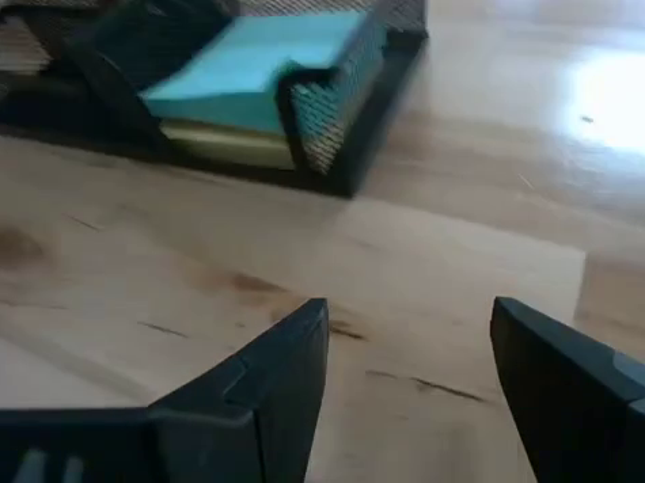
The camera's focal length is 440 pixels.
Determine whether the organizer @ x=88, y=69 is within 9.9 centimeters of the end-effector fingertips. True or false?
False
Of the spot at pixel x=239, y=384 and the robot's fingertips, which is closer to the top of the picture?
The robot's fingertips
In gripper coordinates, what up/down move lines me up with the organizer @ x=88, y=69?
Up: 5.8 centimeters
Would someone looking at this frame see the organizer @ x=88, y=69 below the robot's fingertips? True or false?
False
